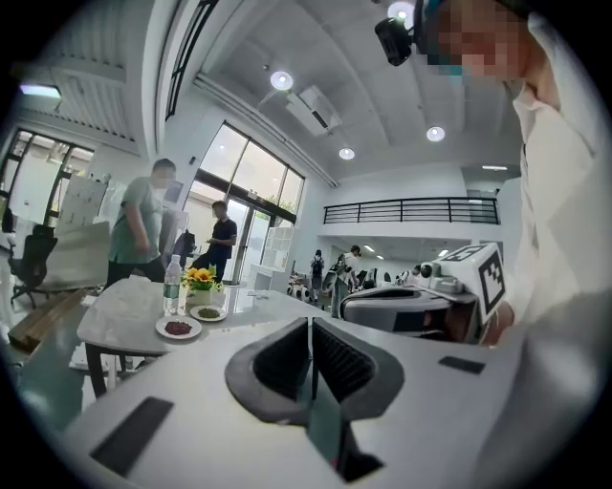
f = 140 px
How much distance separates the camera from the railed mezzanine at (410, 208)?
approximately 4.07 m
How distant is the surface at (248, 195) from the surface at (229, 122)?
approximately 2.26 m
